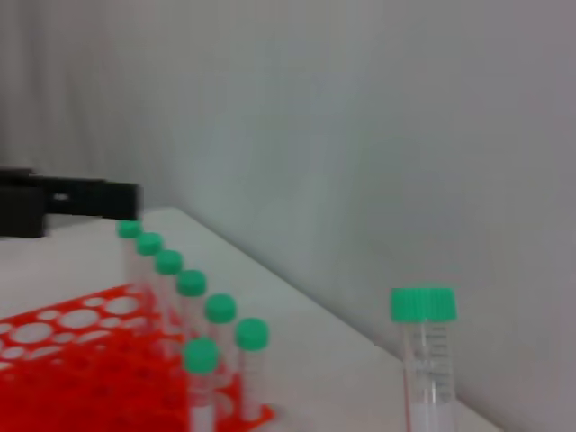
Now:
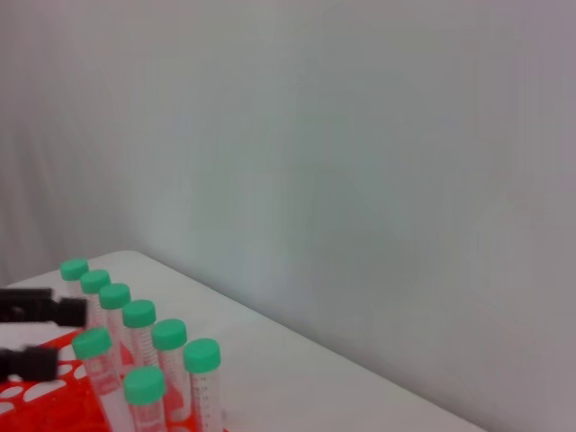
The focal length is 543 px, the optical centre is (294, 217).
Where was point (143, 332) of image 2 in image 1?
[194, 301]
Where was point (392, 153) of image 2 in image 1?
[452, 159]
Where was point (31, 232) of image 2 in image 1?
[69, 174]
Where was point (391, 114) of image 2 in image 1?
[456, 121]
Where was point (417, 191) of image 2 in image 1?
[471, 199]
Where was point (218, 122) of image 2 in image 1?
[276, 100]
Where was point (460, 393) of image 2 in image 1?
[481, 396]
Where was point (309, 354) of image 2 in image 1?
[337, 336]
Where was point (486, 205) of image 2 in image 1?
[539, 225]
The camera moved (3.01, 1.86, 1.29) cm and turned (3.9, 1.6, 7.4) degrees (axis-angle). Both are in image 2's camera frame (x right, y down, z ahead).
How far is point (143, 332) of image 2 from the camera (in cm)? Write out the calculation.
Match in image 1: (194, 301)
Lens distortion: small
Corrected for the turn = (194, 301) rotated by (-3.9, -1.6, -7.4) degrees = (191, 353)
Shift in x = 191 − 143 = 48 px
Pixels from centre = 191 − 294 = -103 px
Depth = (focal length × move right − pixels from centre × move ahead) ÷ shift = (543 × 3.01 − (-103) × 1.29) ÷ 48 = (1634.43 − (-132.87)) ÷ 48 = 1767.3 ÷ 48 = 36.8 cm
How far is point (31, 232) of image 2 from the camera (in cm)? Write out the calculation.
Match in image 1: (69, 174)
Lens distortion: small
Corrected for the turn = (69, 174) rotated by (-3.9, -1.6, -7.4) degrees = (50, 241)
Shift in x = 50 − 31 = 19 px
Pixels from centre = 50 − 294 = -244 px
Depth = (focal length × move right − pixels from centre × move ahead) ÷ shift = (543 × 3.01 − (-244) × 1.29) ÷ 19 = (1634.43 − (-314.76)) ÷ 19 = 1949.19 ÷ 19 = 102.6 cm
